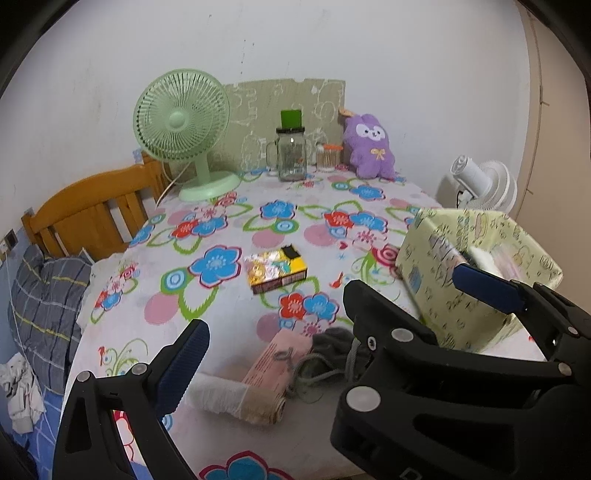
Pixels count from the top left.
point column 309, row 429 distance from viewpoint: 15.4 centimeters
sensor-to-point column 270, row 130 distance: 59.8 centimeters
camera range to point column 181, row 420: 15.3 centimeters
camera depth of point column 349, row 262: 31.9 centimeters
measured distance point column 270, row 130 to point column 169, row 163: 33.7 centimeters
